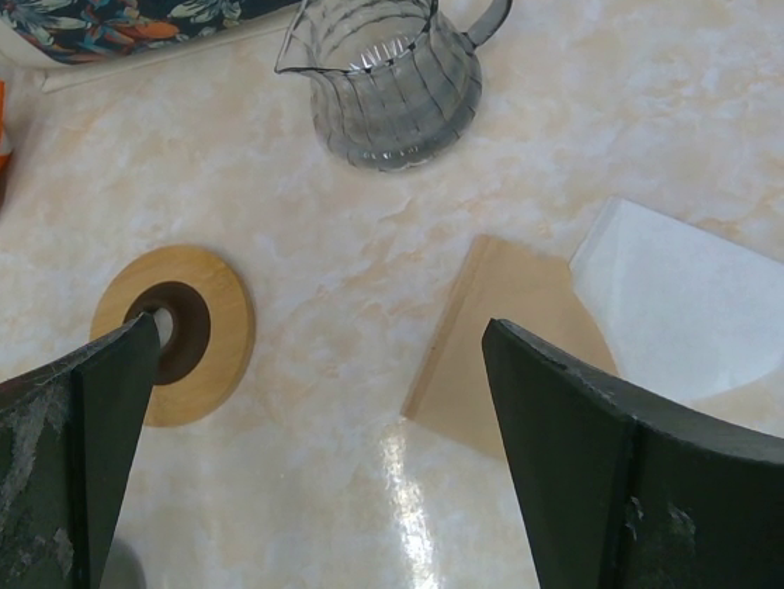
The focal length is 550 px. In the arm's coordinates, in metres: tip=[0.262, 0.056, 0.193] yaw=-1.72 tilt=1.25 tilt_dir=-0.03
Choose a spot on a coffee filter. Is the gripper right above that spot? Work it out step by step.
Coffee filter: at (533, 301)
Where the gripper would land: (427, 397)
Offset right in the picture ≈ 0.062 m
Offset up in the picture ≈ 0.049 m
Picture right, in the arm's axes = (cos(yaw), sin(yaw)) = (cos(-1.72), sin(-1.72)) = (-0.149, -0.989)
Picture up, in the arm's axes = (-sin(yaw), cos(yaw)) = (0.989, -0.149)
Move = offset right * picture right + offset up * picture up = 0.062 * (-0.149, -0.989) + 0.049 * (0.989, -0.149) = (0.039, -0.069) m
Target = tip + move = (0.262, 0.056) + (0.039, -0.069) = (0.301, -0.013) m
Length of the move = sqrt(0.039^2 + (-0.069)^2) = 0.079 m
Lined up (within 0.02 m)? 0.079 >= 0.02, so no
